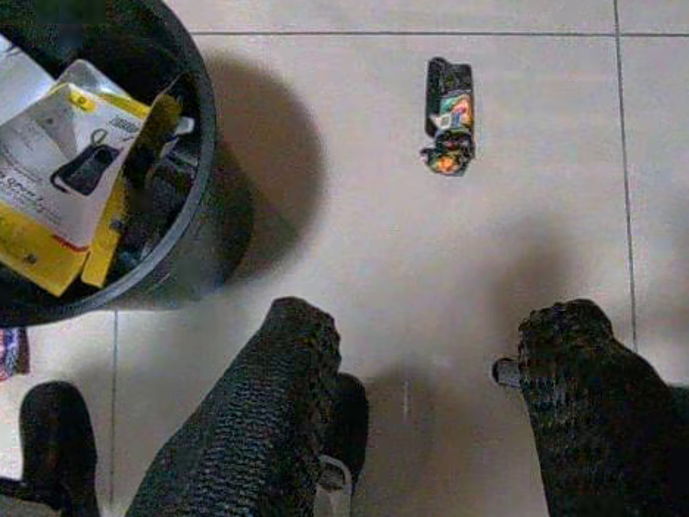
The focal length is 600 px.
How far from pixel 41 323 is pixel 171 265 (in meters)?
0.091

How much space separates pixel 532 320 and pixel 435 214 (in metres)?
0.543

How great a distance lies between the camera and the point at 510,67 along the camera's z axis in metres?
0.651

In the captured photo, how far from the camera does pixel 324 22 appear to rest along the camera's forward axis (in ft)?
2.198

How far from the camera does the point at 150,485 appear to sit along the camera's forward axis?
6.4 centimetres

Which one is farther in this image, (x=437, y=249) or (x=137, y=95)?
(x=437, y=249)

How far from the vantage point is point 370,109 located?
654 millimetres

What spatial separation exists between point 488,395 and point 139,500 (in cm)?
58.6

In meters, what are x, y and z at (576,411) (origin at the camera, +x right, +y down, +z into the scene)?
(0.031, 0.020, 0.076)

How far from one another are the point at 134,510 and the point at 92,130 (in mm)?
487

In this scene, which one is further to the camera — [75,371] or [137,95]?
[75,371]

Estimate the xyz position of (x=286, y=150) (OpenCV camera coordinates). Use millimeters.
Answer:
(-63, -115, 654)

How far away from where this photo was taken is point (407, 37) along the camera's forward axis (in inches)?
26.07

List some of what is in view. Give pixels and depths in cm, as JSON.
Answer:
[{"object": "yellow-and-white package", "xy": [28, 174], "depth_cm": 44.3}]

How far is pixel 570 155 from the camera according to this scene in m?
0.635

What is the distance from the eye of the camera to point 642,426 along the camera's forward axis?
0.066m

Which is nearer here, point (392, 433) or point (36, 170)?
point (36, 170)

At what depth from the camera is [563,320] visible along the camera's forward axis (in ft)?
0.300
